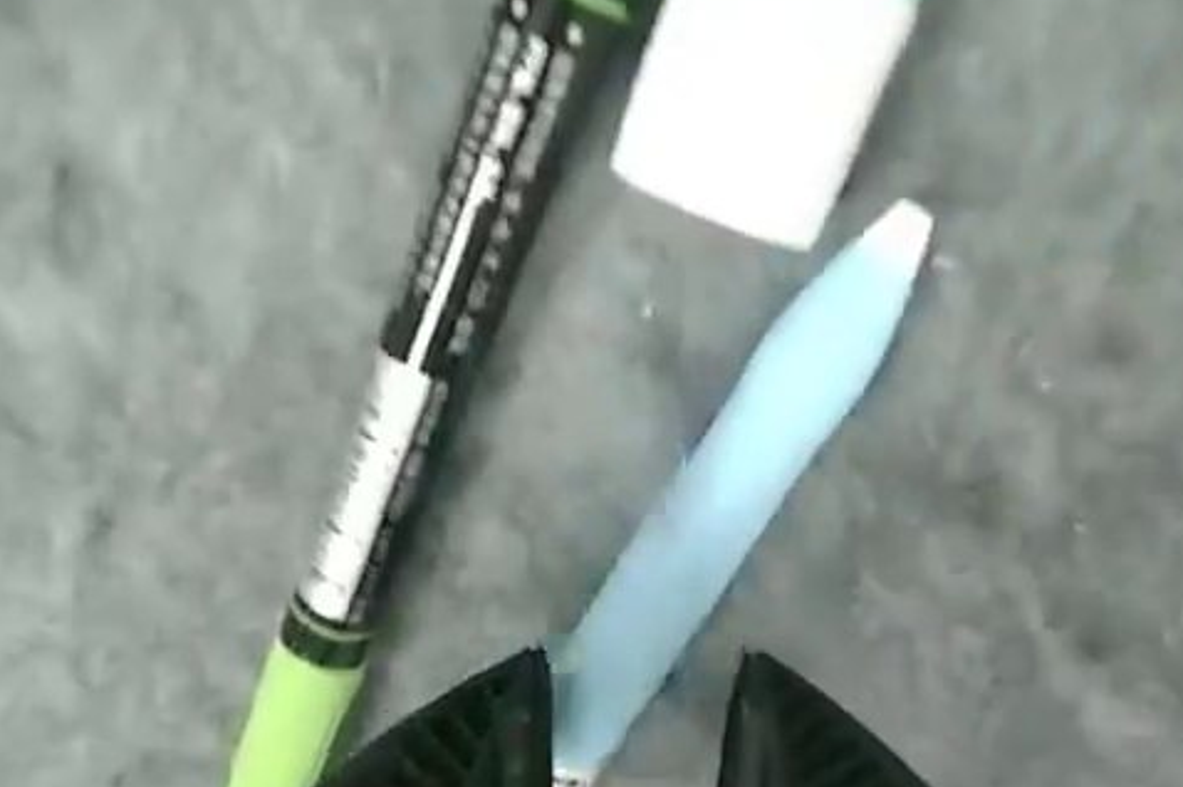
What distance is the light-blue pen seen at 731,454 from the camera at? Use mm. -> 118 mm
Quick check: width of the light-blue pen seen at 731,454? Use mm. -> 11 mm
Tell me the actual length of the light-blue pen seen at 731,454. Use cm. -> 7 cm
